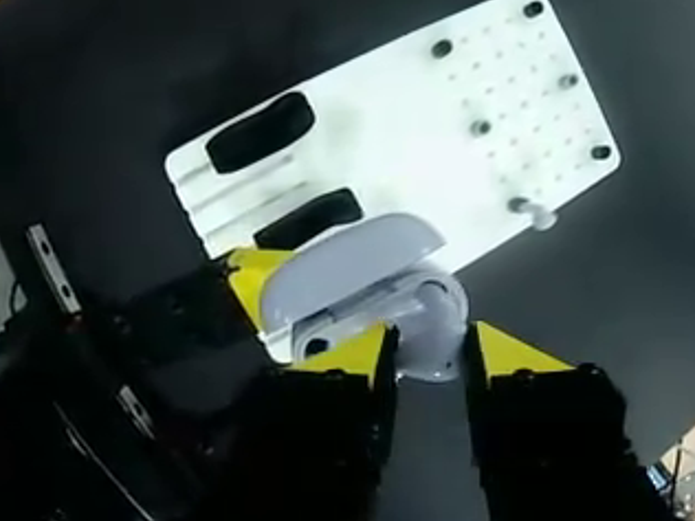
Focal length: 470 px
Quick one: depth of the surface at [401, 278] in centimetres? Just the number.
11.4
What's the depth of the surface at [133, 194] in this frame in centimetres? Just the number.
29.2
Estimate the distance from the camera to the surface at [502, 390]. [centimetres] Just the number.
8.7
